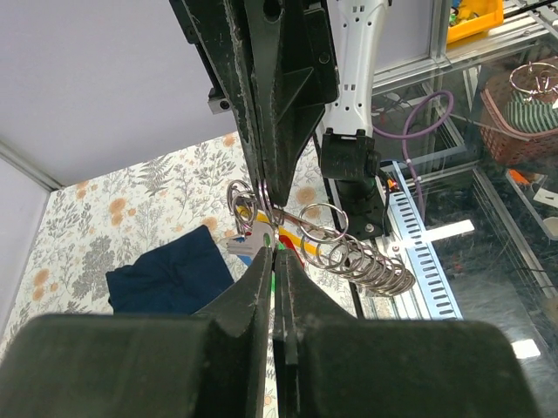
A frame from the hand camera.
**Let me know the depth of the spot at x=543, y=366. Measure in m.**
0.408

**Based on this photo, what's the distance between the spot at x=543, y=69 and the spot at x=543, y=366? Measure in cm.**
55.1

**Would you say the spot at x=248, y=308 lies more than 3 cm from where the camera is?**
yes

